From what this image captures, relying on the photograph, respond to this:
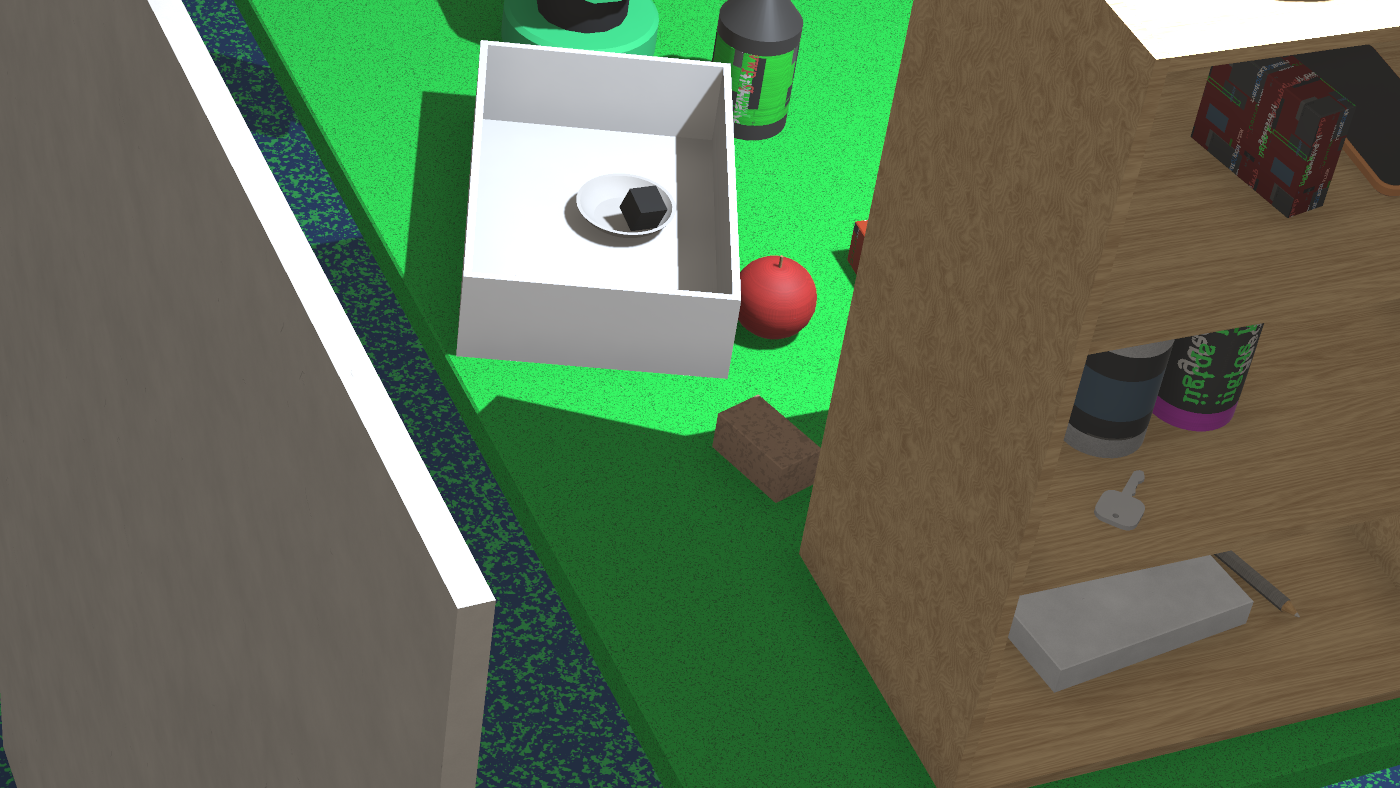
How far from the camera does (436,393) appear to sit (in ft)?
11.321

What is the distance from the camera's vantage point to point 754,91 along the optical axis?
89.45 inches

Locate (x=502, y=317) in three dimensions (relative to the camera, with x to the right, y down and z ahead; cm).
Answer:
(-14.3, -5.5, 203.2)

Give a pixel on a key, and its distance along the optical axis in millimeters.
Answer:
(1122,505), 1719 millimeters

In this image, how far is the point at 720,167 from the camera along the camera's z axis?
220.1cm

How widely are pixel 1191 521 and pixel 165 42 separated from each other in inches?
27.23

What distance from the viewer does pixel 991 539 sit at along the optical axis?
5.471 ft

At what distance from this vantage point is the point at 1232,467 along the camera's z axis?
5.790ft

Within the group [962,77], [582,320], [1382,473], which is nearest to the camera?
[962,77]

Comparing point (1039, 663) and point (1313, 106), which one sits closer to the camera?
point (1313, 106)

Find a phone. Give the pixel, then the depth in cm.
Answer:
(1372,111), 173.2 cm

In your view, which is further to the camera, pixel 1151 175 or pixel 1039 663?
pixel 1039 663

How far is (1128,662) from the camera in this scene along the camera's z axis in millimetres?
1884

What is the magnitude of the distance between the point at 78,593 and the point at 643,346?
0.603 m

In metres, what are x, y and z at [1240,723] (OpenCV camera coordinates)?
(0.357, 0.218, 1.860)

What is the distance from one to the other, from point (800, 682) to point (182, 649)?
0.462m

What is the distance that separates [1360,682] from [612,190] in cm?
69.8

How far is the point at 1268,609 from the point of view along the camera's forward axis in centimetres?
194.7

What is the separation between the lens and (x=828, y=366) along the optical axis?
2.099 m
